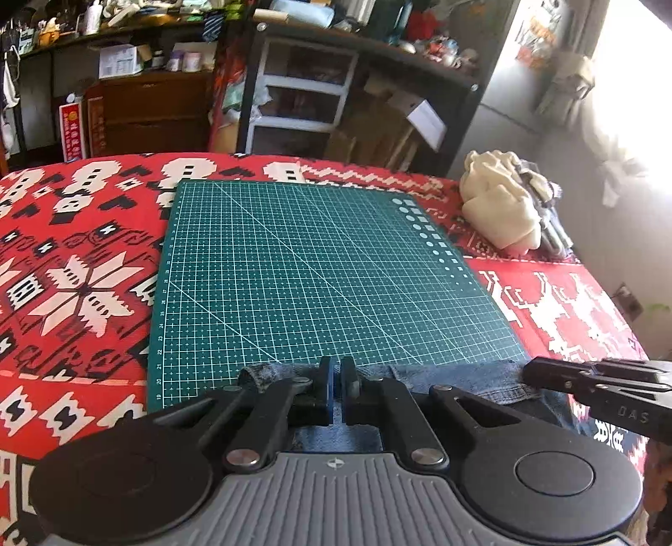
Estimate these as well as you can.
Question: how far away is the green cutting mat located at <319, 277> from the point at <355, 297>
Answer in cm.
Answer: 3.3 cm

Question: Tell me how far into the scene the green cutting mat located at <319, 277> sits, measured from the camera. Answer in cm.
Answer: 25.3 cm

Question: Report the depth value at the point at <590, 287>. Answer in cm.
Answer: 40.1 cm

Question: The point at <291, 173> is how far from the camera in cm?
Answer: 38.3 cm

Question: Which one's nearer, the point at <254, 517> or the point at <471, 175>?
Answer: The point at <254, 517>

Question: How far does the point at <590, 287> sit from the point at <291, 173> in cm?
Answer: 51.3 cm

Question: I want the one farther from the camera, the point at <355, 297> or the point at <293, 59>.
Answer: The point at <293, 59>

Question: What's the range from the camera to the point at <392, 161> in cm?
Answer: 133.6 cm

